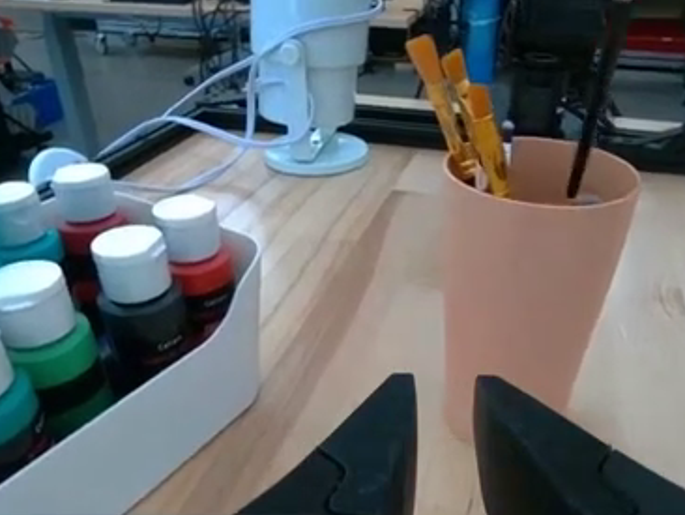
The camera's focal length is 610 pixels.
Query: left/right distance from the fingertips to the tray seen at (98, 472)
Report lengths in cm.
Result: 12.1 cm to the left or so.
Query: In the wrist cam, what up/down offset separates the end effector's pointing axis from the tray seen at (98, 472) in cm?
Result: Shift 8.2 cm down to line up.
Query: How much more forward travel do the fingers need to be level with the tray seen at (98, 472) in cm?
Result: Approximately 9.3 cm.
